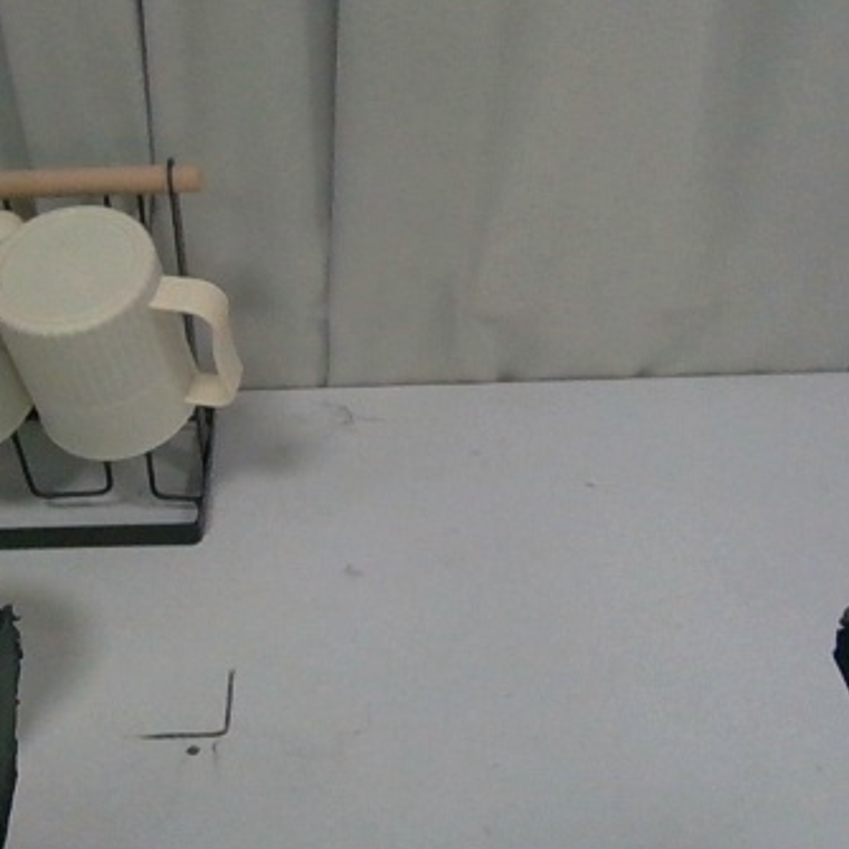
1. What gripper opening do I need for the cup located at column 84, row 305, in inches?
3.5 in wide.
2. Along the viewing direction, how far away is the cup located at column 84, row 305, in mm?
The cup located at column 84, row 305 sits about 423 mm away.
